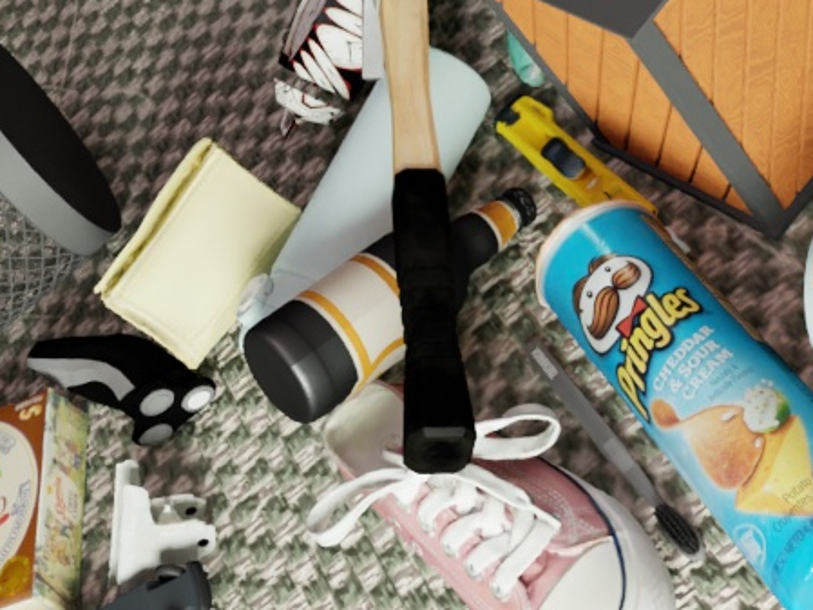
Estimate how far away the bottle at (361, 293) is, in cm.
88.6
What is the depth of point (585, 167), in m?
0.907
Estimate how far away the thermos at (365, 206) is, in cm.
94.9
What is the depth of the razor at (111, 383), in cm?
102.3
